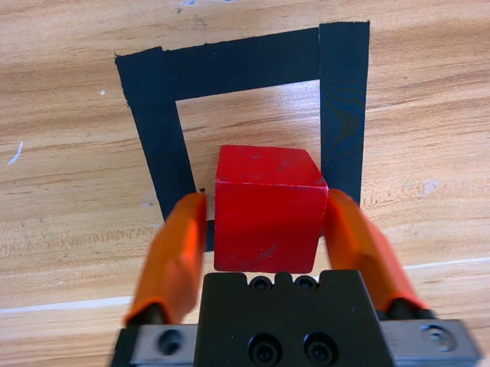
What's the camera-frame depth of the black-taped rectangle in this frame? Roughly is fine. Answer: Approximately 12 cm
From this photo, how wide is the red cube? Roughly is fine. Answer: Approximately 4 cm
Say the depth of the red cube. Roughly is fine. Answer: Approximately 11 cm
